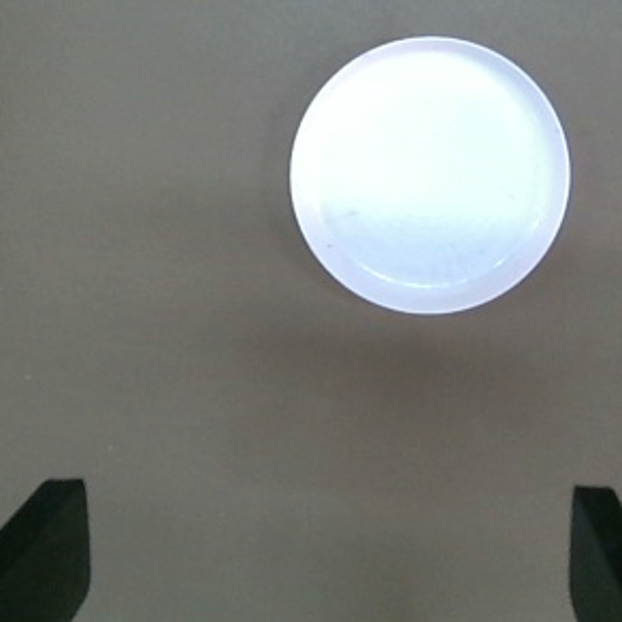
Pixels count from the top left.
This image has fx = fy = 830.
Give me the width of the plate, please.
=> 0.186 m
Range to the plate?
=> 0.561 m
